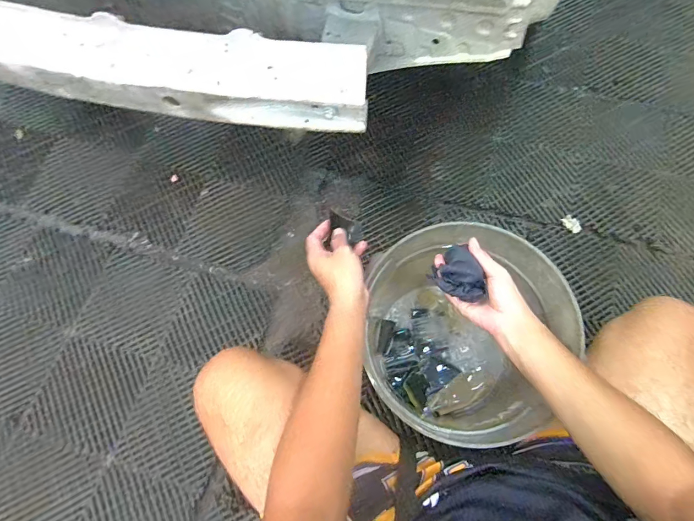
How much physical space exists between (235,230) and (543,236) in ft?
2.353

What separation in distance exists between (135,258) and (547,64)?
113.8cm

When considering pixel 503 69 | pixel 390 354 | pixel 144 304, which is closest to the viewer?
pixel 390 354

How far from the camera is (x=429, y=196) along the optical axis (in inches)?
36.46

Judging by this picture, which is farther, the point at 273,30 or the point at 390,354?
the point at 390,354

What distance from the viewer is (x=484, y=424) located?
1.931 ft

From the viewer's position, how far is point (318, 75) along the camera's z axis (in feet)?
1.579

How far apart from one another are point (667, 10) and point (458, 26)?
1048mm

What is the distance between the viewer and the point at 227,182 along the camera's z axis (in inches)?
38.16

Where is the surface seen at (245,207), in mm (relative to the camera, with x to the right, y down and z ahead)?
(-240, -127, 957)

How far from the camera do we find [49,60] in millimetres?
523

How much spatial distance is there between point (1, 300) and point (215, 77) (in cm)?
79.1

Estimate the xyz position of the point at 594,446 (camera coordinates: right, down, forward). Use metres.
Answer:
(0.270, 0.203, 0.407)

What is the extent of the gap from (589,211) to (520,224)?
168 mm

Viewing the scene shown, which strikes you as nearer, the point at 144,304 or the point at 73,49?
the point at 73,49

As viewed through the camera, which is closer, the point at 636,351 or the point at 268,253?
the point at 636,351

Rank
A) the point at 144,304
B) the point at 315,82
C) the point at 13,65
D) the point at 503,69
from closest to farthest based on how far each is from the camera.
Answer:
the point at 315,82, the point at 13,65, the point at 144,304, the point at 503,69

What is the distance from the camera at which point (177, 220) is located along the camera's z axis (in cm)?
95.5

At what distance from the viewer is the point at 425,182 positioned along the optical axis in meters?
0.933

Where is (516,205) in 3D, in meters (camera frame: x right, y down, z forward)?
(0.406, -0.130, 0.904)

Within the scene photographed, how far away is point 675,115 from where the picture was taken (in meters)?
0.922

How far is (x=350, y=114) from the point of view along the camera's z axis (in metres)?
0.518

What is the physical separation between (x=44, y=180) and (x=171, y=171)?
30.9cm
